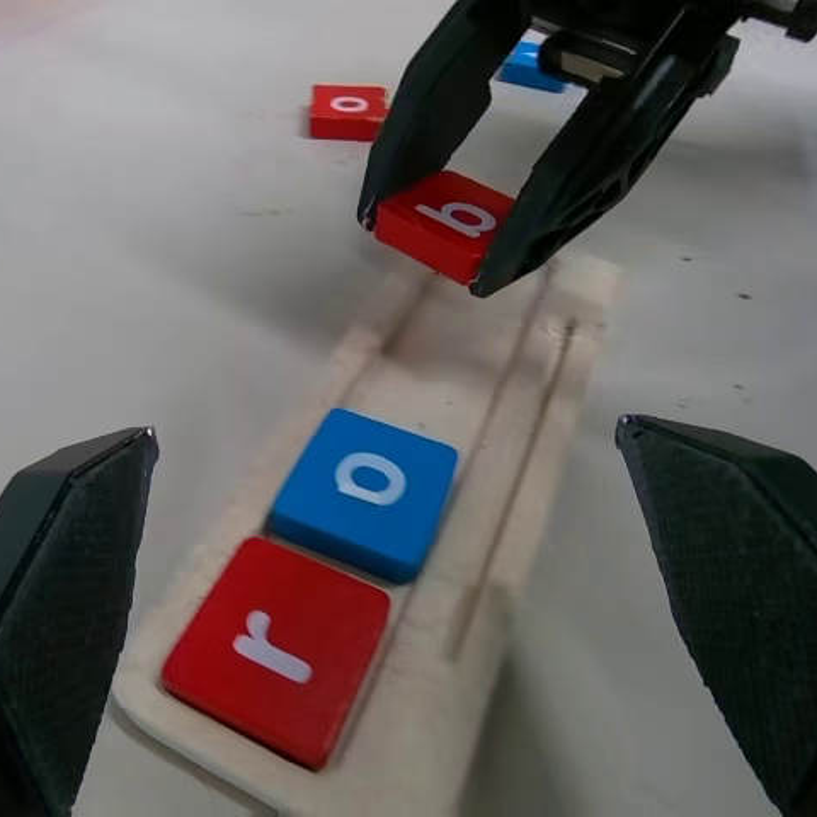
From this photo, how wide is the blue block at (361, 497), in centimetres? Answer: 2.9 cm
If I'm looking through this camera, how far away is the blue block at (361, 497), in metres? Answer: 0.124 m
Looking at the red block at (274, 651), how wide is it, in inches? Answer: 1.1 in
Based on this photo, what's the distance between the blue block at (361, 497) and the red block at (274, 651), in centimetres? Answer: 3.3 cm
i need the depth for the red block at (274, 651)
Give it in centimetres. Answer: 10.4 cm
